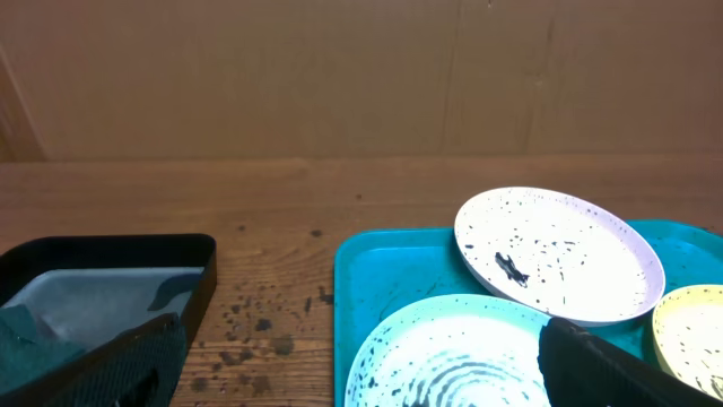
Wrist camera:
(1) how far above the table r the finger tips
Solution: I'd estimate 166 millimetres.
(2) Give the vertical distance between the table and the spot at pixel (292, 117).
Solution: Its height is 66 millimetres.
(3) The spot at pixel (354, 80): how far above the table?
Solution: It's 122 millimetres up.
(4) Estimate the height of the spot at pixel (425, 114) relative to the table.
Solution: It's 68 millimetres up.
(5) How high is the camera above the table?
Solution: It's 244 millimetres up.
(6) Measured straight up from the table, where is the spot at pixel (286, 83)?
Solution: Its height is 119 millimetres.
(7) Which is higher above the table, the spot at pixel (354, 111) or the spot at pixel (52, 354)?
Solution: It's the spot at pixel (354, 111).
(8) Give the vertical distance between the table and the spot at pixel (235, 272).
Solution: Its height is 0 millimetres.
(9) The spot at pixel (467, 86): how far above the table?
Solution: It's 112 millimetres up.
